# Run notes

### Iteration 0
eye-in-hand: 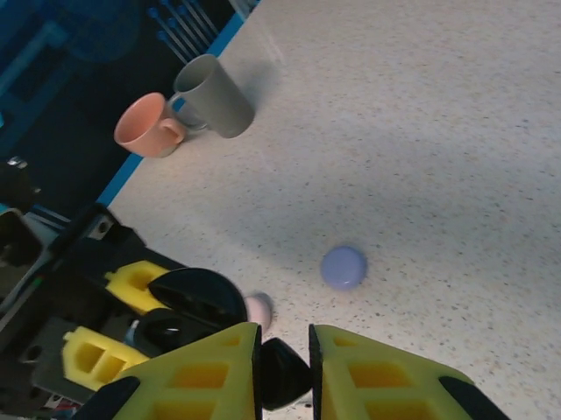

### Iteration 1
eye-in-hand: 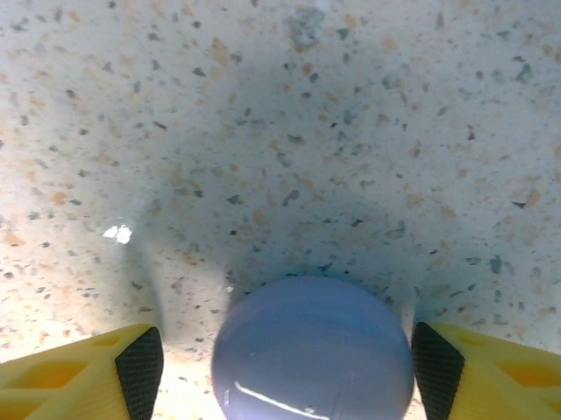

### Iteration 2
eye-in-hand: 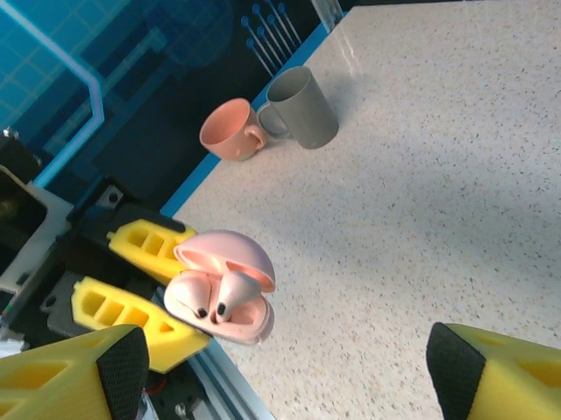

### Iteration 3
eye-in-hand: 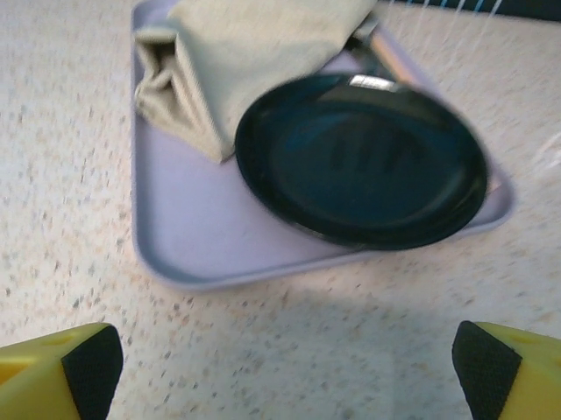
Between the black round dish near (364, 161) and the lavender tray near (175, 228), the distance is 11.7 centimetres.
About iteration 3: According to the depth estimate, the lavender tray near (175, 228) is 18.6 centimetres from the camera.
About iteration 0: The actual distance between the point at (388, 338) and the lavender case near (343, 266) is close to 8.1 centimetres.
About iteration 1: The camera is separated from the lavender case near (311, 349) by 7.4 centimetres.
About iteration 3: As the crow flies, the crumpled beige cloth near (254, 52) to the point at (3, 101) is 18.5 centimetres.
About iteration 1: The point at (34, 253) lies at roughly 9.1 centimetres from the camera.
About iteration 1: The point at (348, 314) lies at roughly 7.7 centimetres from the camera.
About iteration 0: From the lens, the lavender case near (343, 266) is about 36.5 centimetres away.
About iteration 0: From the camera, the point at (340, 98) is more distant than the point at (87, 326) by 33.2 centimetres.
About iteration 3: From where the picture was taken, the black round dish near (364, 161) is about 20.8 centimetres away.
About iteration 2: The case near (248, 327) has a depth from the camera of 13.9 centimetres.
